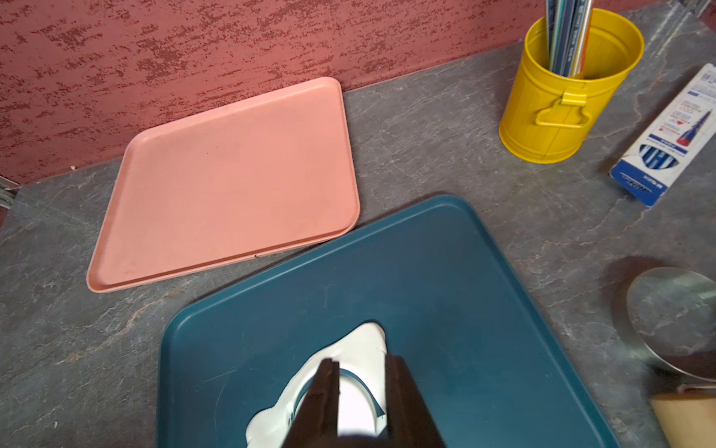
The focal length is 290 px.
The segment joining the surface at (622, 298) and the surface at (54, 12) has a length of 0.669 m.
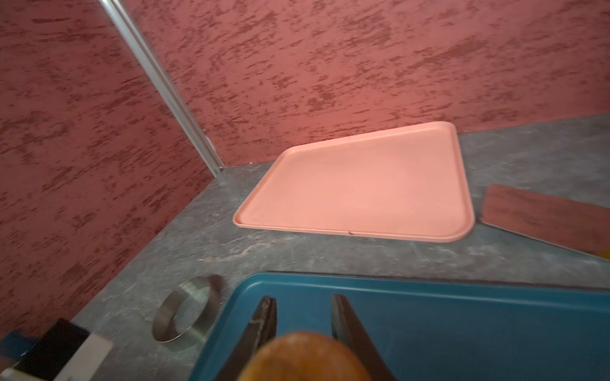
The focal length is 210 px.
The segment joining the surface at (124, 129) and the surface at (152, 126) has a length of 0.068 m.
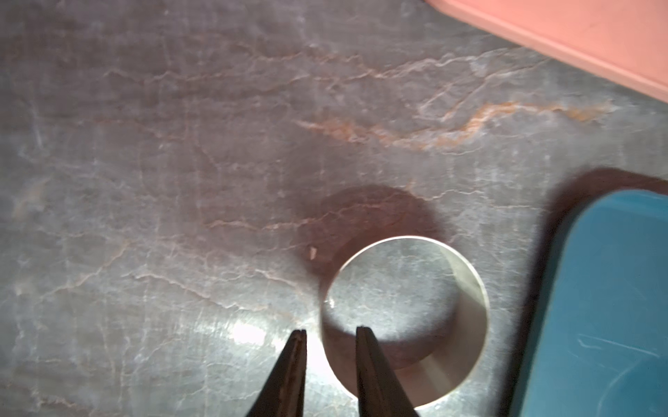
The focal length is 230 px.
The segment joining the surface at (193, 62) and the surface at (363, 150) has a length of 0.098 m.
